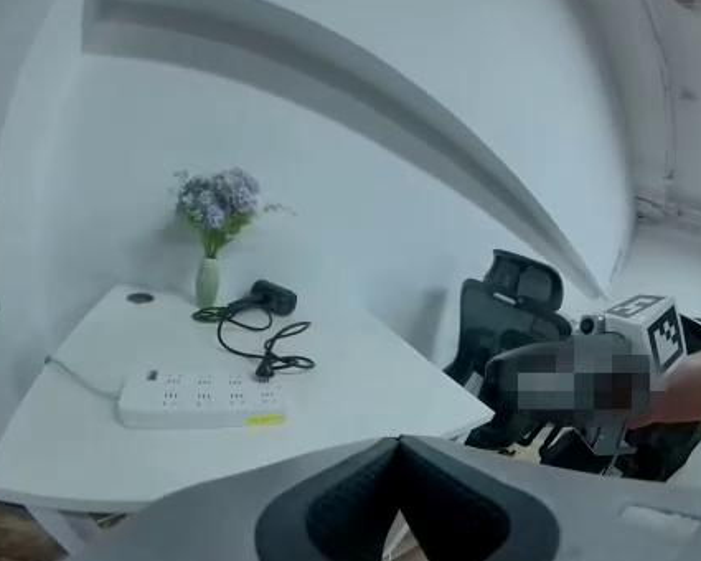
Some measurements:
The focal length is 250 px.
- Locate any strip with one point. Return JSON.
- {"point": [195, 398]}
